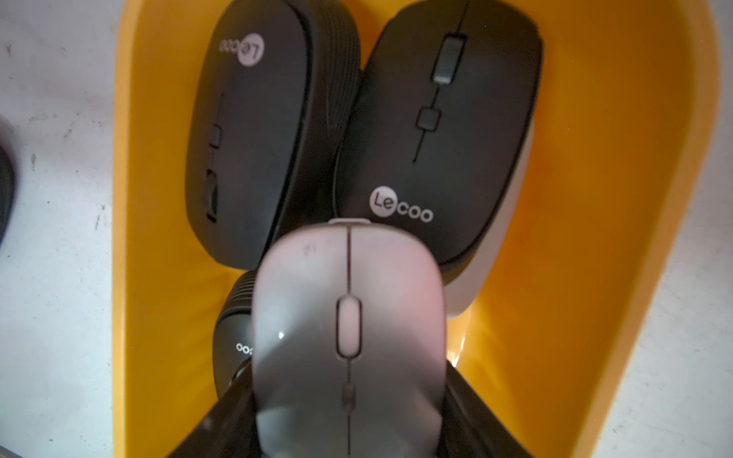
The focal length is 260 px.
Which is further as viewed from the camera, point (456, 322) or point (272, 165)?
point (456, 322)

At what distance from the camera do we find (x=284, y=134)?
8.0 cm

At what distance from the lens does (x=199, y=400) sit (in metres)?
0.141

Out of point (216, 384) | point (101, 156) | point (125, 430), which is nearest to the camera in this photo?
point (125, 430)

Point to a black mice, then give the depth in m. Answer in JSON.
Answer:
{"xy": [254, 138], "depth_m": 0.082}

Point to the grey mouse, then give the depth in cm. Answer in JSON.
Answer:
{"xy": [349, 317], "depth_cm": 8.2}

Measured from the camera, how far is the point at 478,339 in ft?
0.440

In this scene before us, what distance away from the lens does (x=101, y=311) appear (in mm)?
179

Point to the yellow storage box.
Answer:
[595, 198]

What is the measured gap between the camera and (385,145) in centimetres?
8.9

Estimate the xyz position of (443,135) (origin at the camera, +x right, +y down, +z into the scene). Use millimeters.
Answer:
(29, -29, 85)

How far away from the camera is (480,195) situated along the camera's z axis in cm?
8.4

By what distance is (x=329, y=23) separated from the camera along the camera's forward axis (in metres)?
0.080

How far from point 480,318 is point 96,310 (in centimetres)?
25.1

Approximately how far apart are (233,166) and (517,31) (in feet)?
0.326

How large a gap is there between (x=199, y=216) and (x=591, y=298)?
0.136m

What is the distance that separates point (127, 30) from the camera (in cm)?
8.1

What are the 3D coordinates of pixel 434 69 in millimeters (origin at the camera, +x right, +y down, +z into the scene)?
(27, -50, 87)

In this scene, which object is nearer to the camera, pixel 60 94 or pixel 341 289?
pixel 341 289

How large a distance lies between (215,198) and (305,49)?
54mm
